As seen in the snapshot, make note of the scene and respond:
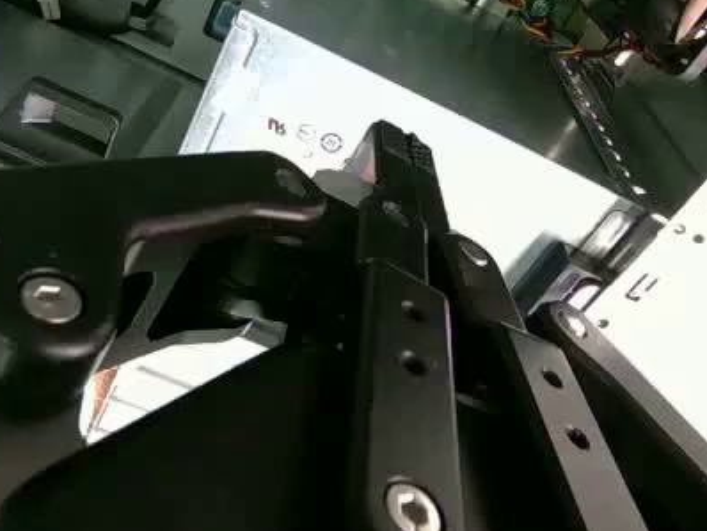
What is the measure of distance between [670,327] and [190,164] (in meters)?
0.422

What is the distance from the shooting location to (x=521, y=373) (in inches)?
3.63

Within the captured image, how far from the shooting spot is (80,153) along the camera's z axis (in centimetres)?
22.3

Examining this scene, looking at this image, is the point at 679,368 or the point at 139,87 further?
the point at 679,368

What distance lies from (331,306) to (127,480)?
4.7 centimetres

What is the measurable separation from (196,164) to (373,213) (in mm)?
31

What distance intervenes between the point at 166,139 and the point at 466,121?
0.495ft

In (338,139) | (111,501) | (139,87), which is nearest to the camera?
(111,501)

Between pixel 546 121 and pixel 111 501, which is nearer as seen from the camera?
pixel 111 501

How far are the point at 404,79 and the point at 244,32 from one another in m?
0.049

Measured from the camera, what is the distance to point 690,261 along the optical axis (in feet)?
0.701

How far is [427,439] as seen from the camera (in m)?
0.073

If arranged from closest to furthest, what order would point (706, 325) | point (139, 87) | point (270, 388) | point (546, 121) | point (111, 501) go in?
point (111, 501), point (270, 388), point (546, 121), point (139, 87), point (706, 325)

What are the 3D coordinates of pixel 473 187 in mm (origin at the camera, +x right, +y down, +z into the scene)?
(37, -25, 219)

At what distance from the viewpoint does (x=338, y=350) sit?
9.2cm

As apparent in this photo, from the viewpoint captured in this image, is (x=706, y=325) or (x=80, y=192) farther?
(x=706, y=325)

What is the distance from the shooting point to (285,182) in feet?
0.367

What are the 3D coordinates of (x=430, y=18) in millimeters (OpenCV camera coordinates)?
(30, -96, 268)

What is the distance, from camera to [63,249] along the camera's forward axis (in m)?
0.078

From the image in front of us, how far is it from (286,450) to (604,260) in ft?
0.588

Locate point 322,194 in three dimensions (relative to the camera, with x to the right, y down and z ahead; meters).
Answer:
(-0.005, -0.012, 0.116)

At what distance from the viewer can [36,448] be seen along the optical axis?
0.069 meters

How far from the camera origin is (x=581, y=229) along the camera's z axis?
0.226 meters
